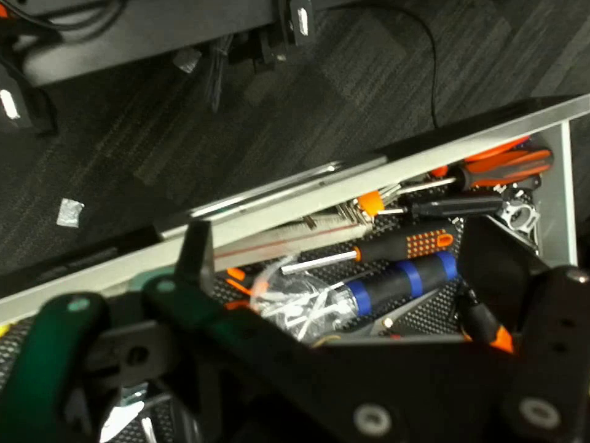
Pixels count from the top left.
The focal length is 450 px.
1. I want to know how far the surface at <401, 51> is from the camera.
144.1 centimetres.
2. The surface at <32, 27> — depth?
Its depth is about 33.1 centimetres.
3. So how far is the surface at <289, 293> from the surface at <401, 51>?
Around 118.4 centimetres.
